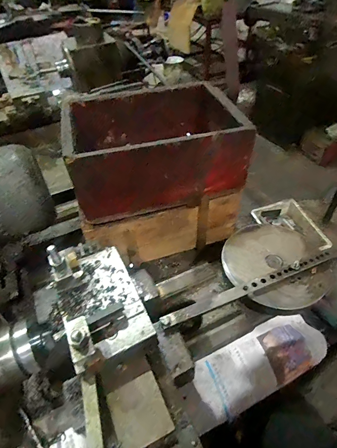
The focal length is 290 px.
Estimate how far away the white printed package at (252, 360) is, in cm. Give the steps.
Opposite edges: (201, 400), (320, 331)
Actual span ≈ 25.2 cm
Span in the image = √((320 - 201)² + (400 - 331)²) = 138 px
Depth = focal length × actual span / span in the image = 290 × 25.2 / 138 = 53.0 cm
